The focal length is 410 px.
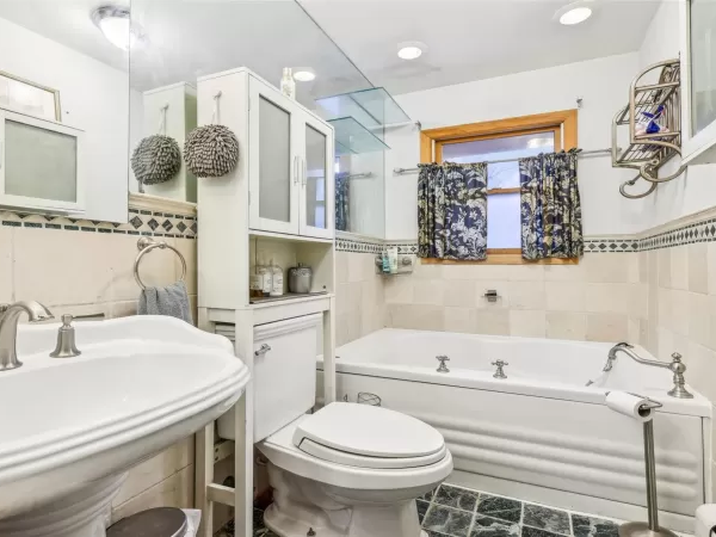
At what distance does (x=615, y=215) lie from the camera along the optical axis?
272 centimetres

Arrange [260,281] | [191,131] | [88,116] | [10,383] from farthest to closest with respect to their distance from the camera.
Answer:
1. [260,281]
2. [191,131]
3. [88,116]
4. [10,383]

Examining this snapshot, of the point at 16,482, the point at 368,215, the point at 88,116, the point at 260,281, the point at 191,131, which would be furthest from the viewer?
the point at 368,215

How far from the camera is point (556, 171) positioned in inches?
108

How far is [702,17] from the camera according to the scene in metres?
1.17

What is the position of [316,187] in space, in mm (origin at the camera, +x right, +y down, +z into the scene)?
(-180, -347, 1761)

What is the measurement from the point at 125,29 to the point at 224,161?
19.4 inches

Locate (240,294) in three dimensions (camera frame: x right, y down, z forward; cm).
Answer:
(-39, 8, 133)

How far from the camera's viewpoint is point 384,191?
3254 millimetres

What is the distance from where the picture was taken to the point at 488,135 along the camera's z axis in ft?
9.94

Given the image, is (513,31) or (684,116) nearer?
(684,116)

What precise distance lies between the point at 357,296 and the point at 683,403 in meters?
1.70

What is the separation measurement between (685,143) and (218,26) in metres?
1.85

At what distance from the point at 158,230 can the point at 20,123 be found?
0.46m

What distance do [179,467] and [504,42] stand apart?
2.76m

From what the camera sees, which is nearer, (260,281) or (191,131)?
(191,131)

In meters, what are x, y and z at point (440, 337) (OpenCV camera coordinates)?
(0.58, 0.48, 2.93)

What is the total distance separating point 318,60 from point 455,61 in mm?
942

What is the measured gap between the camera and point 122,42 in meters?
1.22

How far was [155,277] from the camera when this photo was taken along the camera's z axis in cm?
130

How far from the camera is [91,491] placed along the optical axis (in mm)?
658

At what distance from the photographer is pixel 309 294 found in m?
1.78

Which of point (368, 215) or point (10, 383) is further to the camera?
point (368, 215)
